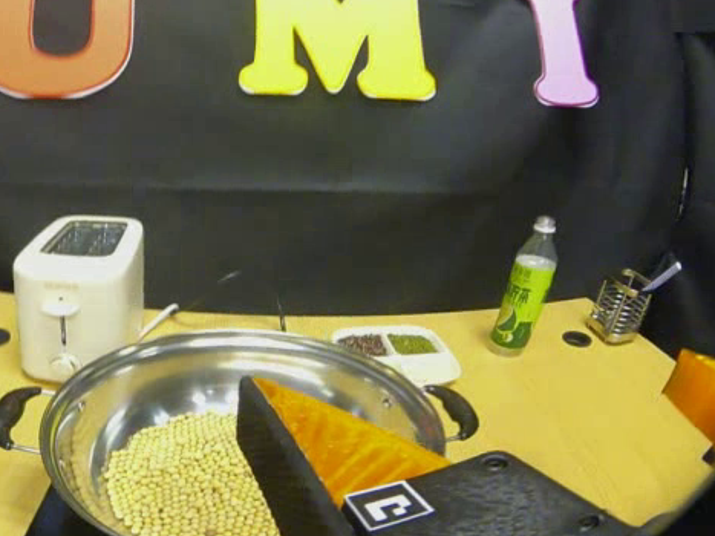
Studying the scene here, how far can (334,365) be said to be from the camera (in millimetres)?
412

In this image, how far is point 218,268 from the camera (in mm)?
781

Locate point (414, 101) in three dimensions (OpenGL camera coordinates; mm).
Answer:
(114, 306, -802)

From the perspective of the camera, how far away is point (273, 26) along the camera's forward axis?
0.693 meters

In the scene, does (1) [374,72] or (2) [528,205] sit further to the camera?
(2) [528,205]

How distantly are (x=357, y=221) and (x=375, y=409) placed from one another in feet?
1.634

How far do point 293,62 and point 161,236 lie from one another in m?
0.388

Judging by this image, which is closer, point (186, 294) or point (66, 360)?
point (66, 360)

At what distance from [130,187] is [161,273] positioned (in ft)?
0.555

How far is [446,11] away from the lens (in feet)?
2.565

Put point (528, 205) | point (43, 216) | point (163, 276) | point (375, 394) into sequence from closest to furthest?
point (375, 394) < point (43, 216) < point (163, 276) < point (528, 205)

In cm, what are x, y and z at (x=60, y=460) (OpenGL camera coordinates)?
(-15.8, -14.2, -23.7)

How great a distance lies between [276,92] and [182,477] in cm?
64.6

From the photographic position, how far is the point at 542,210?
36.32 inches

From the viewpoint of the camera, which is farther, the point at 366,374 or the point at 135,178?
the point at 135,178

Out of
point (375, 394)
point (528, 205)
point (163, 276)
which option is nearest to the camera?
point (375, 394)

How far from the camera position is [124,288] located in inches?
17.53

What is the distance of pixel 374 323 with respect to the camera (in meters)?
0.725

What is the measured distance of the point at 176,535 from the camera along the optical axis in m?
0.244

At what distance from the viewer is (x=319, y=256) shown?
83.2 cm

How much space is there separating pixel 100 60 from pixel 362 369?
63.4 centimetres

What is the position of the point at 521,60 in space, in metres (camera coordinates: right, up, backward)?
(0.352, 0.398, -0.832)

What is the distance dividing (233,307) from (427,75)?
0.562m
